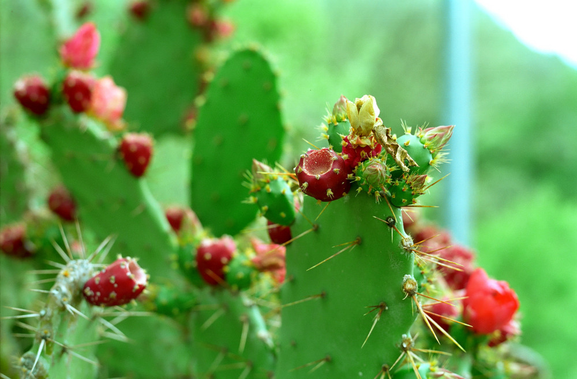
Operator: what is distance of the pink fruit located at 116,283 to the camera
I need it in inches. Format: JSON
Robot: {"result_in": 18.6}
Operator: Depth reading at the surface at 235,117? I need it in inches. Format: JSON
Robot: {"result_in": 27.5}
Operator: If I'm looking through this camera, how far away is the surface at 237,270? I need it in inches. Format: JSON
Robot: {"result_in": 23.2}
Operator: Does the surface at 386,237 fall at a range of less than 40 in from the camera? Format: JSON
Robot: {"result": true}
